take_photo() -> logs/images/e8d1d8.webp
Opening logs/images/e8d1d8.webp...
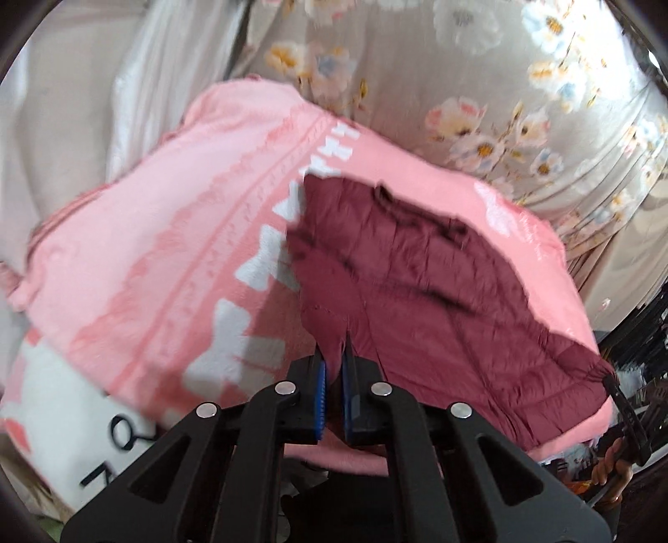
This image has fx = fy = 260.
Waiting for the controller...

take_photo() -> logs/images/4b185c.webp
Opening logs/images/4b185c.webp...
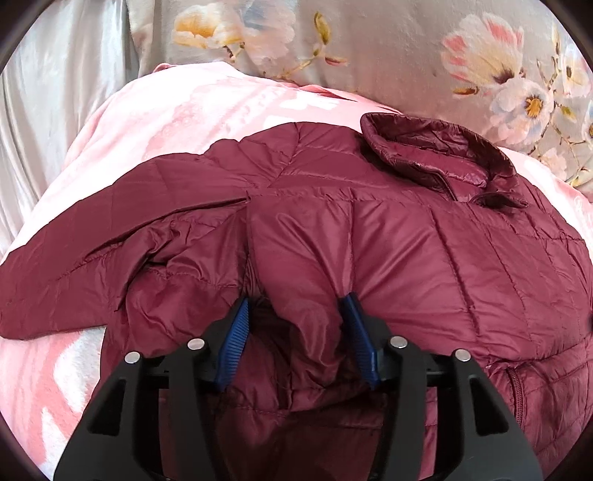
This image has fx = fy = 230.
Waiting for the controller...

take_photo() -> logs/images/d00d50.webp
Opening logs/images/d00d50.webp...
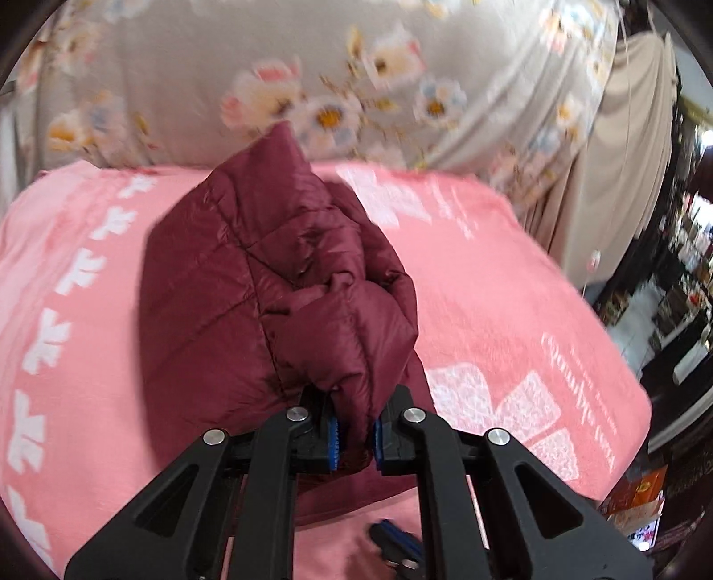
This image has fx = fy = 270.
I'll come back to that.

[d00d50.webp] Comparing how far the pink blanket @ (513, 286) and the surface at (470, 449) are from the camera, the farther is the pink blanket @ (513, 286).
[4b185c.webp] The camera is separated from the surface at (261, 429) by 7.0 centimeters.
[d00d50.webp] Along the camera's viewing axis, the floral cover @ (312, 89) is 48.4 centimeters out.
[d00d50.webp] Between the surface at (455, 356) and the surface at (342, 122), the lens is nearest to the surface at (455, 356).
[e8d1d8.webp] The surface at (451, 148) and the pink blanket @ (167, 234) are 86.0 centimeters apart.
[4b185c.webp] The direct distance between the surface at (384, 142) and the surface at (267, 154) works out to 12.4 centimeters.
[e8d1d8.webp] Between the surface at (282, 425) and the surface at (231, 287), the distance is 23.7 centimeters.
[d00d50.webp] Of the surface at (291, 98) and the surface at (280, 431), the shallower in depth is the surface at (280, 431).
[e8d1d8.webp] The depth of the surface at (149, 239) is 28.0 centimeters.
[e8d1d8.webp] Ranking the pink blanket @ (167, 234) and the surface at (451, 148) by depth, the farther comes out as the surface at (451, 148).
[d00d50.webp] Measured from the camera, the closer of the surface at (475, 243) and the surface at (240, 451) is the surface at (240, 451).
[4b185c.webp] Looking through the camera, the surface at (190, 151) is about 25.5 centimeters away.
